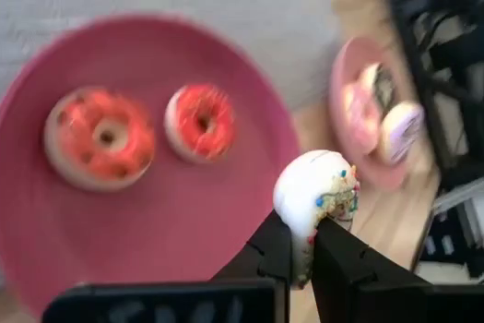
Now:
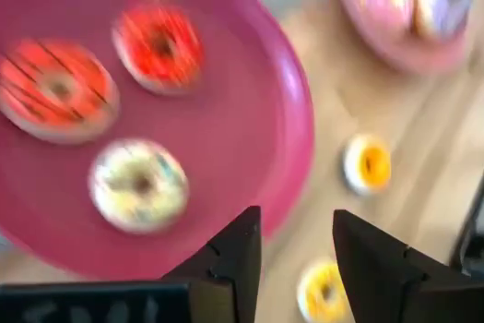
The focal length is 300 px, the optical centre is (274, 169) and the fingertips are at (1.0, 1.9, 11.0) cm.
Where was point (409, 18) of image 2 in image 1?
[375, 143]
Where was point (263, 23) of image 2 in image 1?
[278, 118]
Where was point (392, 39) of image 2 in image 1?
[361, 155]
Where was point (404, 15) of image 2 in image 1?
[373, 140]
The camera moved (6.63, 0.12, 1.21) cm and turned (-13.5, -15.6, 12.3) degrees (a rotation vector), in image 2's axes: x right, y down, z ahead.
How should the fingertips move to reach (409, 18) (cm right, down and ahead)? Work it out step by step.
Same point in image 1: (375, 143)
Lens distortion: small
With the camera's turn undone = (375, 143) rotated by (13.5, 15.6, -12.3) degrees = (470, 23)
Shift in x = 470 - 409 = 61 px
Pixels from centre = 470 - 274 = 196 px
Depth = (focal length * move right - pixels from centre * move ahead) / shift = (300 * 6.63 - 196 * 1.21) / 61 = (1989 - 237.16) / 61 = 1751.84 / 61 = 28.7 cm
Right of the camera: about 13.1 cm
Down from the camera: about -14.6 cm
From the fingertips = (right, down, depth) - fingertips = (13.1, -14.6, 28.7) - (1.0, 1.9, 11.0) = (12.1, -16.5, 17.7) cm
Between the fingers? no
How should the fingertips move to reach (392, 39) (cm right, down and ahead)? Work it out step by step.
Same point in image 1: (361, 155)
Lens distortion: small
With the camera's turn undone = (361, 155) rotated by (13.5, 15.6, -12.3) degrees = (452, 43)
Shift in x = 452 - 392 = 60 px
Pixels from centre = 452 - 274 = 178 px
Depth = (focal length * move right - pixels from centre * move ahead) / shift = (300 * 6.63 - 178 * 1.21) / 60 = (1989 - 215.38) / 60 = 1773.62 / 60 = 29.6 cm
Right of the camera: about 11.8 cm
Down from the camera: about -13.0 cm
From the fingertips = (right, down, depth) - fingertips = (11.8, -13.0, 29.6) - (1.0, 1.9, 11.0) = (10.8, -14.9, 18.6) cm
Between the fingers? no
